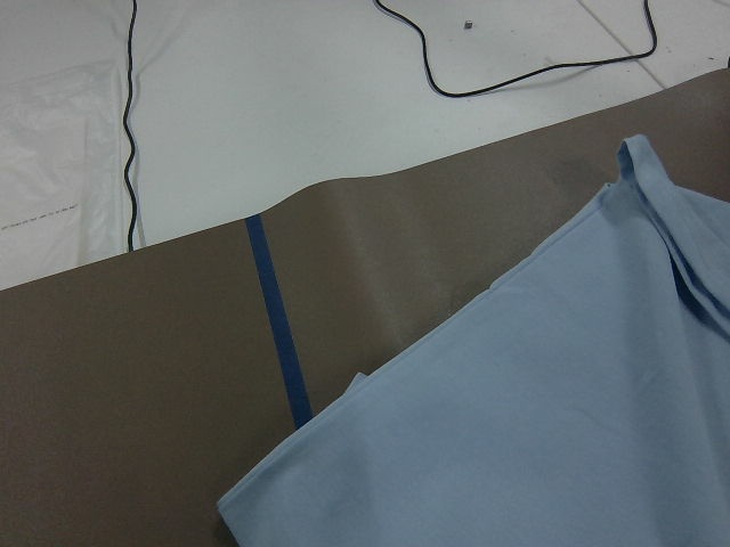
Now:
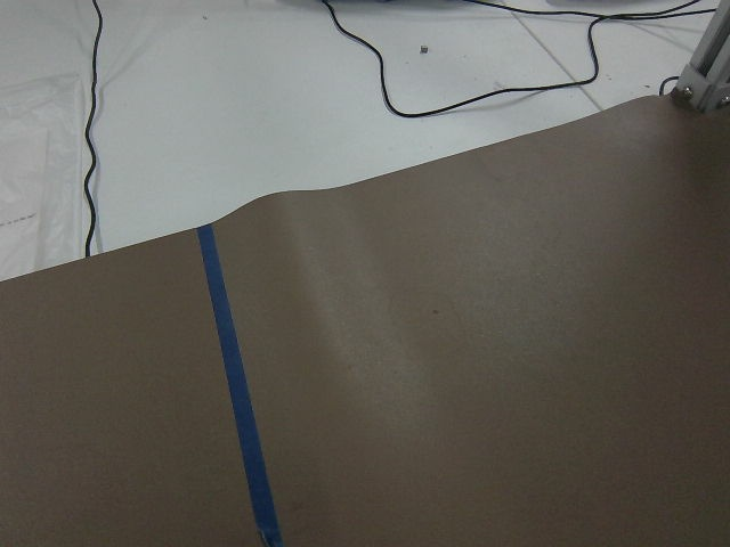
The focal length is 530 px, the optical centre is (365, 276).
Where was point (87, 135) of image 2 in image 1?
[125, 123]
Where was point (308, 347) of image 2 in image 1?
[366, 343]
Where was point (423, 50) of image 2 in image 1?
[468, 26]
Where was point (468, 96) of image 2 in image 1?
[517, 73]
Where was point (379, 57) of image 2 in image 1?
[421, 35]
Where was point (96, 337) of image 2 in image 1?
[147, 334]
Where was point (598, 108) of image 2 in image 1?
[660, 85]
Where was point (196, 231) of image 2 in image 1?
[244, 222]
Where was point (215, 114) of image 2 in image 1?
[253, 99]
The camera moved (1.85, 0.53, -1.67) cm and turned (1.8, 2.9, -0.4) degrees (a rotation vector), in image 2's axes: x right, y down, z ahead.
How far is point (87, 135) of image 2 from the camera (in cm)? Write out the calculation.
Same point in image 1: (125, 123)
Lens distortion: small
With the camera's turn undone = (125, 123) rotated by (-1.8, -2.9, 0.4) degrees = (95, 136)
Parallax in x = 95 − 87 = 8 px, too small to triangulate
Depth ≈ 57.6 cm
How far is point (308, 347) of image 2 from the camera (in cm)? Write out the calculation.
Same point in image 1: (366, 343)
Lens distortion: small
With the camera's turn undone = (366, 343) rotated by (-1.8, -2.9, 0.4) degrees = (339, 360)
Parallax in x = 339 − 308 = 31 px
Pixels from centre = 339 − 365 = -26 px
Depth = (focal length × move right − pixels from centre × move ahead) / parallax = (530 × 1.85 − (-26) × (-1.67)) / 31 = (980.5 − 43.42) / 31 = 937.08 / 31 = 30.2 cm
